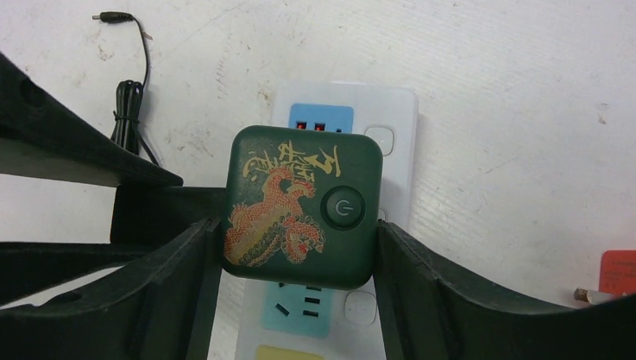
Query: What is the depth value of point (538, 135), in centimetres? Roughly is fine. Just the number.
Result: 21
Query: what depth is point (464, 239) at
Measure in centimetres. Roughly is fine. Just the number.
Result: 21
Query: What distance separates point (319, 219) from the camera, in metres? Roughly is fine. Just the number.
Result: 0.13
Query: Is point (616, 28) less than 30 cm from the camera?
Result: yes
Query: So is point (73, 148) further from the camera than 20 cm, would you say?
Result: no
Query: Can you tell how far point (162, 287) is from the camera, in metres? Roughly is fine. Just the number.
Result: 0.08
